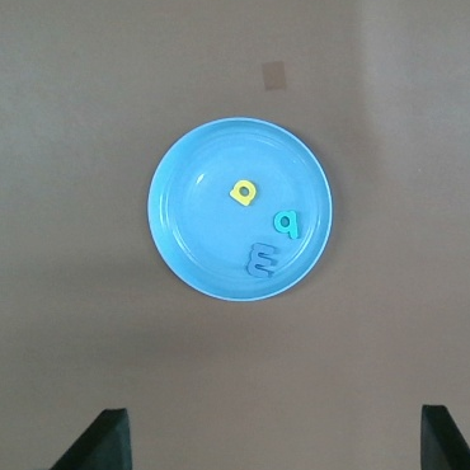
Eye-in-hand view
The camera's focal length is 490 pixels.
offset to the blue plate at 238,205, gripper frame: 0.069 meters left, 0.056 meters up, 0.390 meters forward
